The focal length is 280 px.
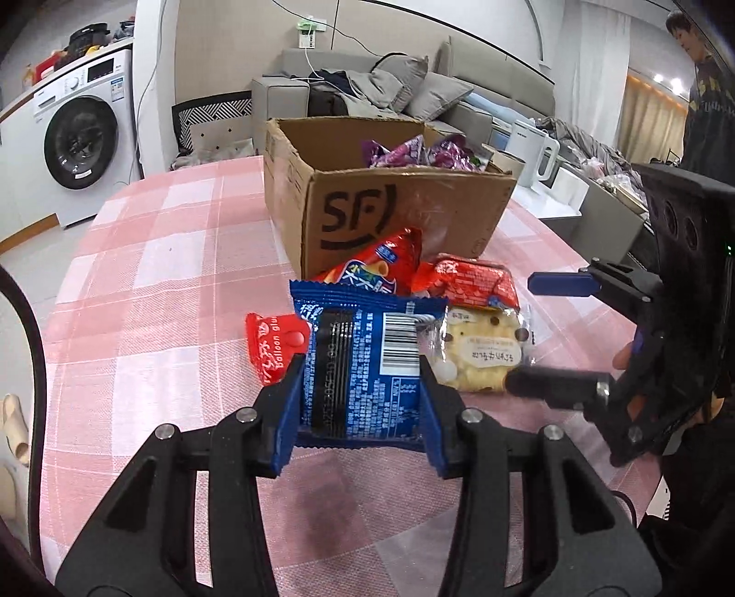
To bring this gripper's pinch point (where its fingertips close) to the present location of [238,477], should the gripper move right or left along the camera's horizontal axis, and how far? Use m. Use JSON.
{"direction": "left", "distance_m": 0.029}

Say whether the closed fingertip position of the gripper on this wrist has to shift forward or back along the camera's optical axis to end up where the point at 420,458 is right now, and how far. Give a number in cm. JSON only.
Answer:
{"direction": "forward", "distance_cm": 4.7}

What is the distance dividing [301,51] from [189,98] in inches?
38.10

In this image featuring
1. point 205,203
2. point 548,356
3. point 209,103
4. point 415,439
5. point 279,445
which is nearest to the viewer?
point 279,445

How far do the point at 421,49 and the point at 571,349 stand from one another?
2.962m

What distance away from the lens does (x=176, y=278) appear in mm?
266

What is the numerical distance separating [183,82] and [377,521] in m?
2.625

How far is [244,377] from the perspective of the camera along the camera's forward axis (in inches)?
8.07

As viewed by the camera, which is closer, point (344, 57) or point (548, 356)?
point (548, 356)

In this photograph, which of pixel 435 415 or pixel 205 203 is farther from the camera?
pixel 205 203

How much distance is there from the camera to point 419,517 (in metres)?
0.145

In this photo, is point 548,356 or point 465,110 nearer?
point 548,356

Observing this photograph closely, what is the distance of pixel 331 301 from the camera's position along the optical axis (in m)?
0.139

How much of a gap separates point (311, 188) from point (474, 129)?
226.6 cm

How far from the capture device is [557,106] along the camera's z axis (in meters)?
2.844

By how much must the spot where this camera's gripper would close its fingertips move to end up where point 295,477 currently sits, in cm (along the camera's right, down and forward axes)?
(-4.4, 9.3, 2.7)

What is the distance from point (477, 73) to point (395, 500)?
3.492m

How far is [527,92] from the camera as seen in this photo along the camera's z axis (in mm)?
2611

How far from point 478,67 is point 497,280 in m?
3.337

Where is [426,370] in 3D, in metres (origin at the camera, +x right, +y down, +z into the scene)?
(0.026, 0.032, 0.106)

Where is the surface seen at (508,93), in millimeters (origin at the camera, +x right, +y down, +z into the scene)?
(1833, -2415, 2533)

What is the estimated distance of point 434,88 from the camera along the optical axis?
178.4cm

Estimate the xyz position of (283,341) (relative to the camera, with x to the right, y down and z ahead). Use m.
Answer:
(-0.056, 0.039, 0.200)

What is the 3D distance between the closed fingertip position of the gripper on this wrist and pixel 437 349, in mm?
92

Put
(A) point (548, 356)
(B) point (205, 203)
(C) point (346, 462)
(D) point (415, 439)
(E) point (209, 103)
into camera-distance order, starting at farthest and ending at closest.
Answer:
(E) point (209, 103)
(B) point (205, 203)
(A) point (548, 356)
(C) point (346, 462)
(D) point (415, 439)

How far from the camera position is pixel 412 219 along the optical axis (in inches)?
10.11

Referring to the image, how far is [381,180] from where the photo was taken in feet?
0.695
